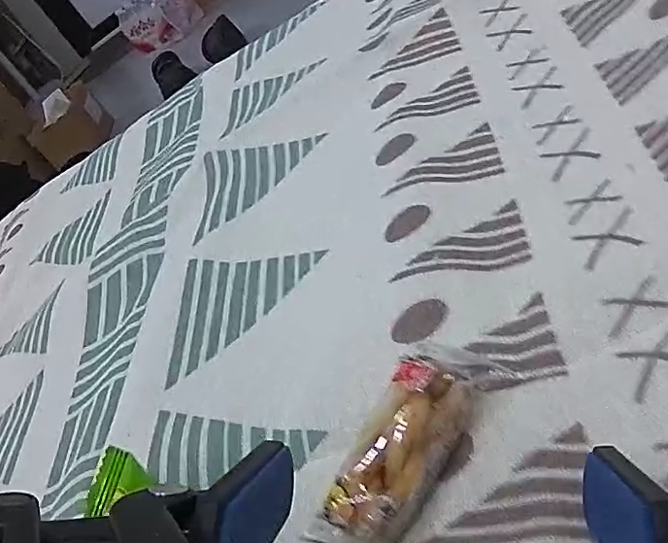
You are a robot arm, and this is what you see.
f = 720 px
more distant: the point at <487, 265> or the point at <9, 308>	The point at <9, 308>
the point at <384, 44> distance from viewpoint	35 centimetres
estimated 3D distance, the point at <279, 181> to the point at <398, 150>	7 centimetres
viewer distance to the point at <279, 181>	32 centimetres
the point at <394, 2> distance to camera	39 centimetres
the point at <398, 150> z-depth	28 centimetres
